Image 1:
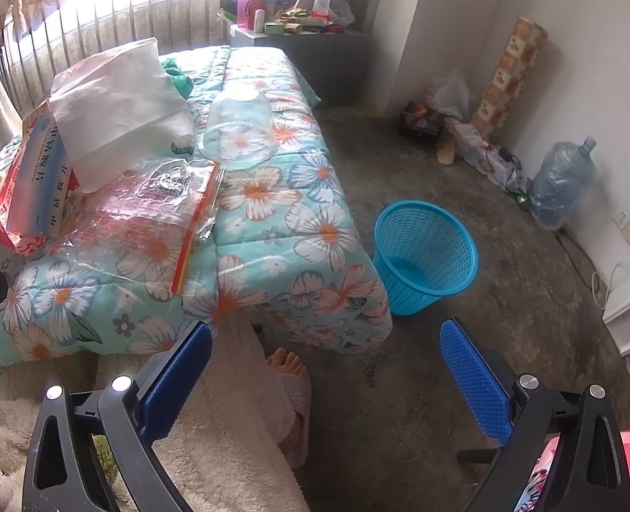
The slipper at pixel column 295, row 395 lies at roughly 52.2 cm from the camera.
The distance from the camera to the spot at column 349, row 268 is 23.4 cm.
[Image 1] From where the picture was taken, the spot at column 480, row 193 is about 104.3 cm away.
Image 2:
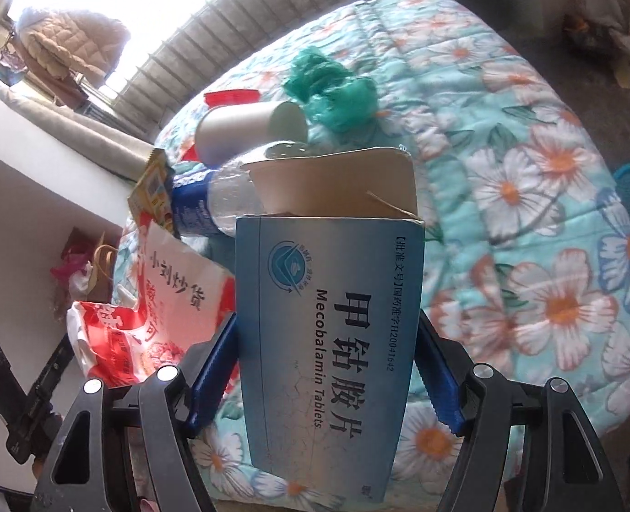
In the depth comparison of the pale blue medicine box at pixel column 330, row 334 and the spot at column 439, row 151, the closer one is the pale blue medicine box at pixel column 330, row 334.
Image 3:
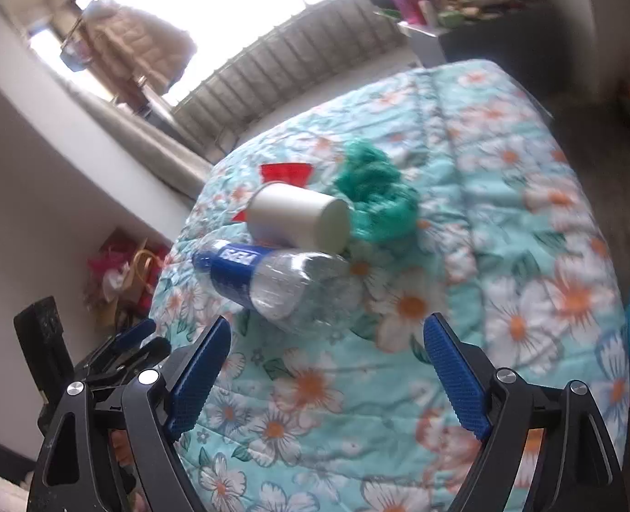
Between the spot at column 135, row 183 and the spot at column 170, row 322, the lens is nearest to the spot at column 170, row 322.
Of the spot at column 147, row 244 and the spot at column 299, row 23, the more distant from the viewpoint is the spot at column 299, row 23.
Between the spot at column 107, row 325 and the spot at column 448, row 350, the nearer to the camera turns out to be the spot at column 448, row 350.
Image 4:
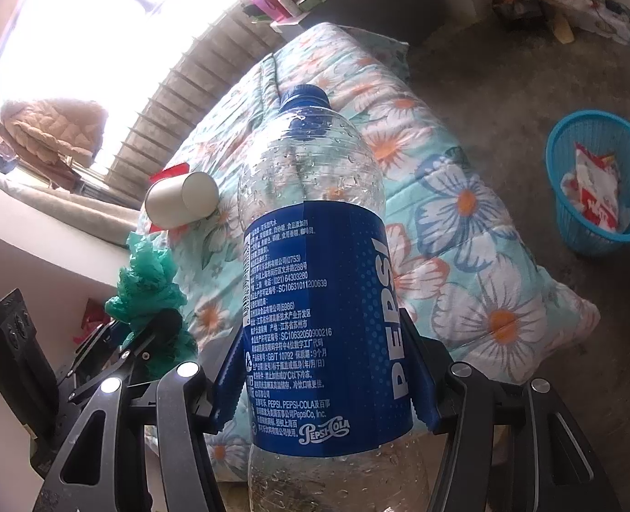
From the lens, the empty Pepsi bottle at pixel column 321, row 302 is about 8.0 cm away.
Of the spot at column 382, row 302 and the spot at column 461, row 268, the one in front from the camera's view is the spot at column 382, row 302.
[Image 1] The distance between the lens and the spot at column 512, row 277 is 82.3 cm.
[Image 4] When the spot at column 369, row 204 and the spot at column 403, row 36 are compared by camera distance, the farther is the spot at column 403, row 36.
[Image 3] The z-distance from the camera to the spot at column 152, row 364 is 19.3 cm.
